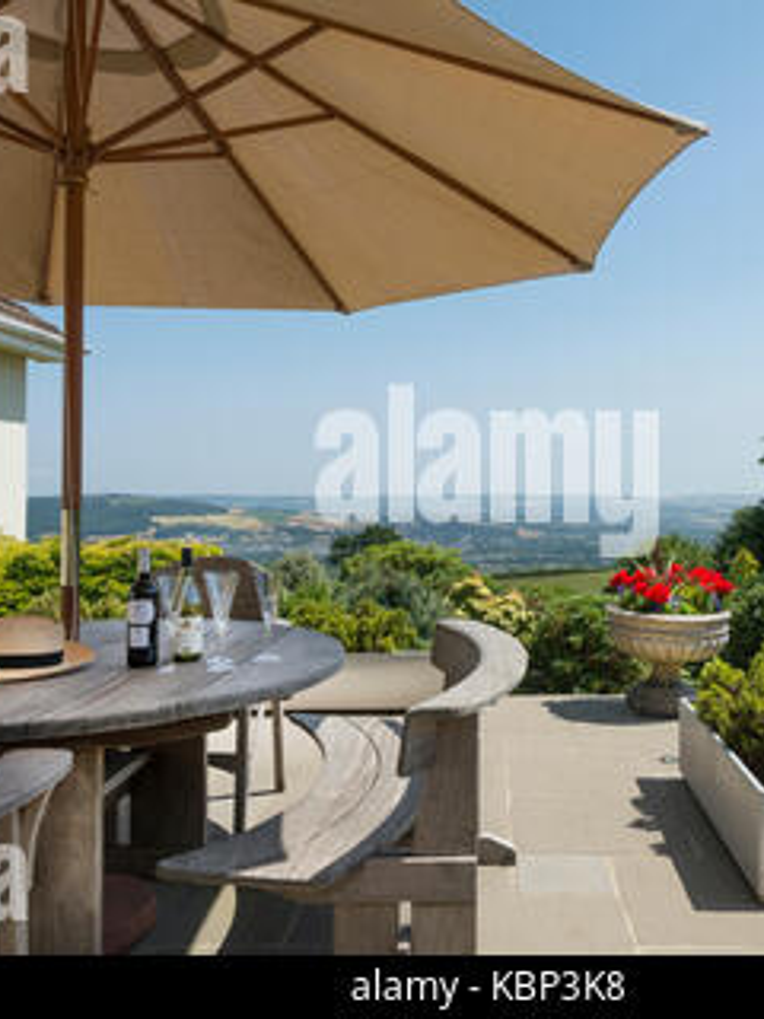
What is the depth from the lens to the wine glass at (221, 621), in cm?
241.4
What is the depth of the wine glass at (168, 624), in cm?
226.8
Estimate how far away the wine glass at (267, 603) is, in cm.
286.5
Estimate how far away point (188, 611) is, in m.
2.21
